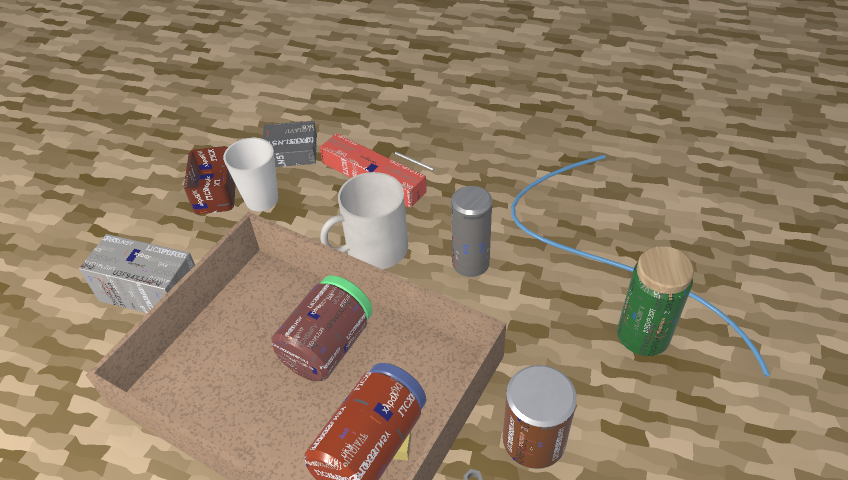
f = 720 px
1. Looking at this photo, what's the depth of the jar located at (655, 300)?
827 mm
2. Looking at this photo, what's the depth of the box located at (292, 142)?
1175 mm
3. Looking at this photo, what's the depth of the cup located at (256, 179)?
1056 mm
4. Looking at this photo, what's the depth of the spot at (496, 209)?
1098 mm
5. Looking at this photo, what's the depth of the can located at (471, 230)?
935 mm
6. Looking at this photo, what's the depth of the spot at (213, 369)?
926 mm
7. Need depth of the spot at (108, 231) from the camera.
1100 mm
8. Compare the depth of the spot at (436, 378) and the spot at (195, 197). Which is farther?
the spot at (195, 197)
